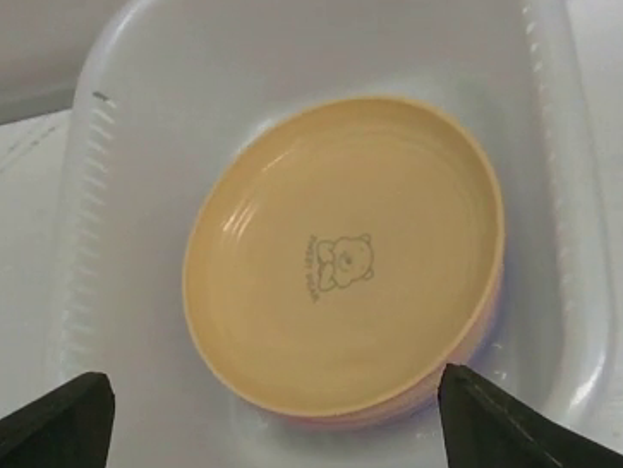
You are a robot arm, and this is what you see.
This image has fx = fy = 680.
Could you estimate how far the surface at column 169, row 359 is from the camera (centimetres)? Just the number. 43.1
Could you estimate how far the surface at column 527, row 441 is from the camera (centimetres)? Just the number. 9.6
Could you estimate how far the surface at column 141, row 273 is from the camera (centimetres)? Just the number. 43.2
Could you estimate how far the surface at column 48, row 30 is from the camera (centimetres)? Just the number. 60.9
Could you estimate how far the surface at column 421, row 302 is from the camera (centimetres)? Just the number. 39.5
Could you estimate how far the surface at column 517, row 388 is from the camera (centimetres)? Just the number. 40.2
